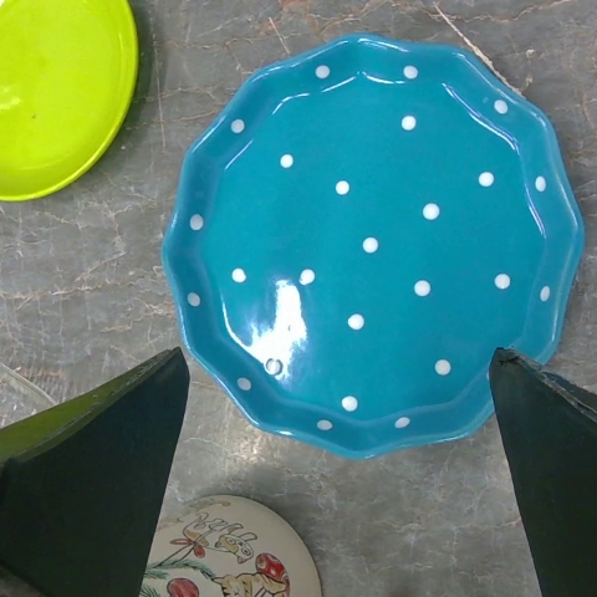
Operator: left or right: which way does the blue dotted plate at column 373, row 245 go to reach the lime-green plate at column 29, row 61?
Robot: left
Operator: Is the claw right of the small white squarish dish at column 230, row 550? Write 1 for yes and 0 for no.
Robot: 1
Operator: To reach the blue dotted plate at column 373, row 245 in this image, which way should the lime-green plate at column 29, row 61 go vertically?
Robot: down
